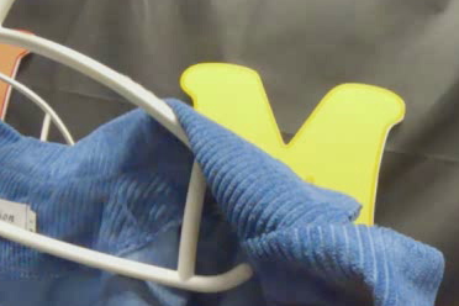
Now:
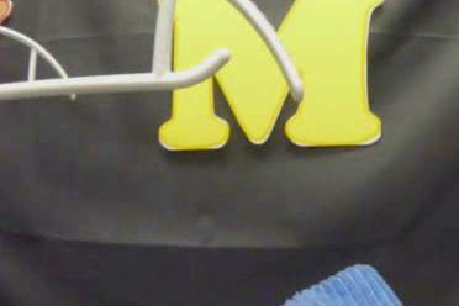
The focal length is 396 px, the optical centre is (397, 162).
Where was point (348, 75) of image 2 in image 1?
[358, 193]
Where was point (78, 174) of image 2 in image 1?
hidden
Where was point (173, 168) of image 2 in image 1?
hidden
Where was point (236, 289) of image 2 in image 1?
out of view
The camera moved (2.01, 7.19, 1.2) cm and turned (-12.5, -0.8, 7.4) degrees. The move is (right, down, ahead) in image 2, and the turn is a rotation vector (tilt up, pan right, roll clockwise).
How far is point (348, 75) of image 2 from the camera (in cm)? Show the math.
Match in image 1: (358, 193)
Lens distortion: too large to triangulate
Depth ≈ 57.9 cm
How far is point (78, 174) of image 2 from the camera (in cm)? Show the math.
Match in image 1: hidden, so can't triangulate
Depth ≈ 48.3 cm
